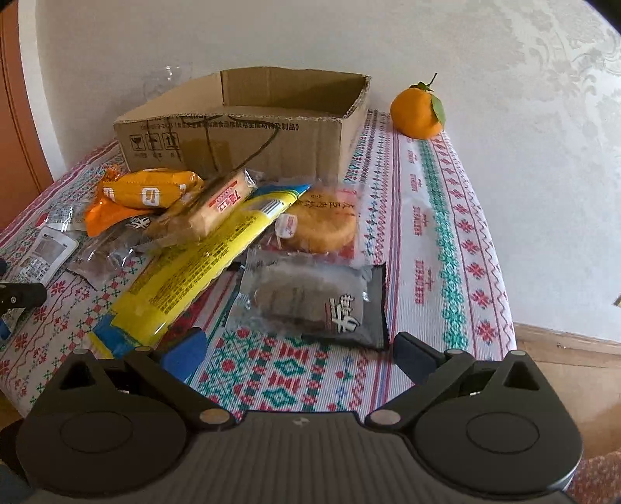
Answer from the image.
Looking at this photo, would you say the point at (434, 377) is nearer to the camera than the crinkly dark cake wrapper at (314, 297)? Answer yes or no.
yes
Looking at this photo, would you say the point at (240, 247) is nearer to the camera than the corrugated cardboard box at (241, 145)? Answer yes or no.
yes
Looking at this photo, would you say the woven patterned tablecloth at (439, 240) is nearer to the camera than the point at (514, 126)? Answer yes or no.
yes
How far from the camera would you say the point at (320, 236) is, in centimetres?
~18.8 centimetres
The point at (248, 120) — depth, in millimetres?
~209 millimetres
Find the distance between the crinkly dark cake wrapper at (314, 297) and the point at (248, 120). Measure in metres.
~0.152 metres
